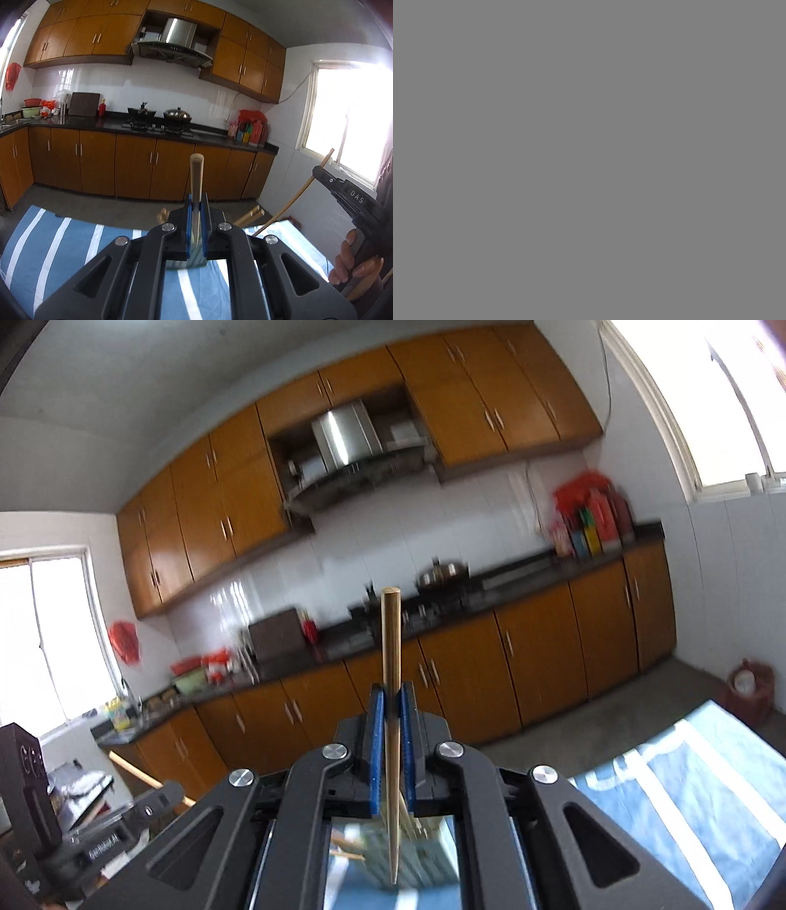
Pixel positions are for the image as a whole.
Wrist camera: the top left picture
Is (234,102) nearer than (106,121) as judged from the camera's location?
No

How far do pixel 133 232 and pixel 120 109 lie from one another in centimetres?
167.6

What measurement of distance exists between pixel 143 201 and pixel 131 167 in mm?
443

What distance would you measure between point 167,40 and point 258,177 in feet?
6.803

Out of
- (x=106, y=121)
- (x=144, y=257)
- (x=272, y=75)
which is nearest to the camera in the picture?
(x=144, y=257)

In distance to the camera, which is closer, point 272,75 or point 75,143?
point 75,143

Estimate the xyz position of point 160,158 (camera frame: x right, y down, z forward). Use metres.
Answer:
(-0.343, -0.020, 1.452)

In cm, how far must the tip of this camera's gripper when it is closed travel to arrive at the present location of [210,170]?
155.8

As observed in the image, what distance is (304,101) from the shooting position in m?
1.465

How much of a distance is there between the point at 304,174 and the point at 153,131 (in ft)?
5.798

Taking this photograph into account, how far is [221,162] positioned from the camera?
1.684m

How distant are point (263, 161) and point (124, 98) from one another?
2.000 m

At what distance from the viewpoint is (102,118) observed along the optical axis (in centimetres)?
152.0

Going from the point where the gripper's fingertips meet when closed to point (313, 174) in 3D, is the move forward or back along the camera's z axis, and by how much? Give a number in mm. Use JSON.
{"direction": "forward", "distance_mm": 45}

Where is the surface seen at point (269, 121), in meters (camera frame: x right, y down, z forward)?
(1.132, -0.607, 2.077)

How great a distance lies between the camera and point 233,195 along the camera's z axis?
6.360 ft

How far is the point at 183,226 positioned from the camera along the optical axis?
0.252ft

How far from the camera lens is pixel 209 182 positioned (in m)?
1.733

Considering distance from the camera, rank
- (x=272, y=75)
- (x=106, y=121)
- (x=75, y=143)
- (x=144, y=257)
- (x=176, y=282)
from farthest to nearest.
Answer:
1. (x=272, y=75)
2. (x=106, y=121)
3. (x=75, y=143)
4. (x=176, y=282)
5. (x=144, y=257)

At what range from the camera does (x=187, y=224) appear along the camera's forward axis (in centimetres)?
7.7

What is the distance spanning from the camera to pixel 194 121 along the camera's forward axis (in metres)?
2.016

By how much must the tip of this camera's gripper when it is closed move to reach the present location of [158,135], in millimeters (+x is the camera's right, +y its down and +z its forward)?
(-345, -267, 1236)

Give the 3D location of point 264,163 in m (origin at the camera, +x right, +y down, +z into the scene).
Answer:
(0.939, 0.045, 1.911)

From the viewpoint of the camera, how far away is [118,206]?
4.594ft

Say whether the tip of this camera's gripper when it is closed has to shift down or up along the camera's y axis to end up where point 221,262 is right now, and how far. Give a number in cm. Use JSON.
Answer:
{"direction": "down", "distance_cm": 29.6}

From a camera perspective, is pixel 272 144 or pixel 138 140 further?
pixel 272 144

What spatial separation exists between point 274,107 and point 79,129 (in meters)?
2.507
